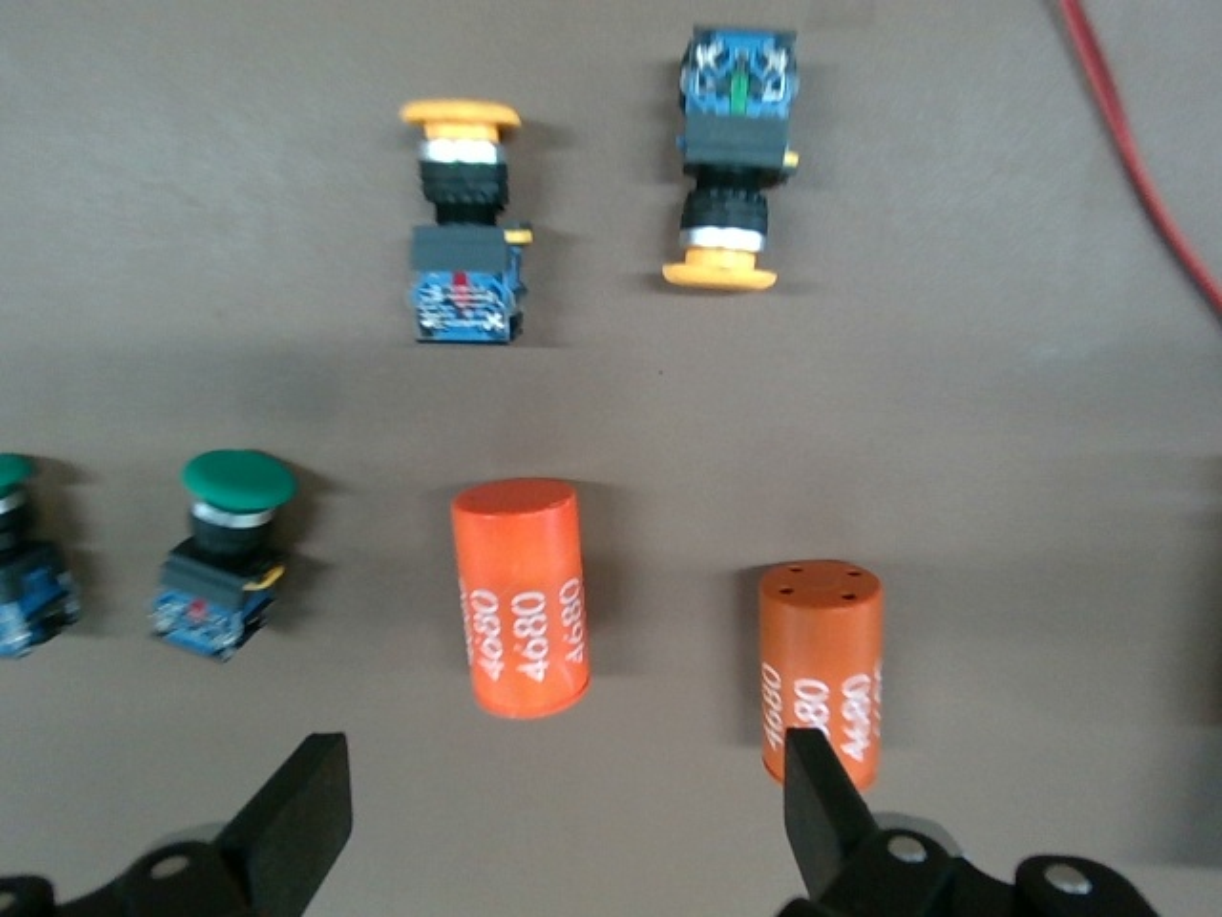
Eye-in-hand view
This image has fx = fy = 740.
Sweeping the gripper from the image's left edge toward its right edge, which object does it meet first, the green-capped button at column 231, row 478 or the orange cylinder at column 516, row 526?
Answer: the green-capped button
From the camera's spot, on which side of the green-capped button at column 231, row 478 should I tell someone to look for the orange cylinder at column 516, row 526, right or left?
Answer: right
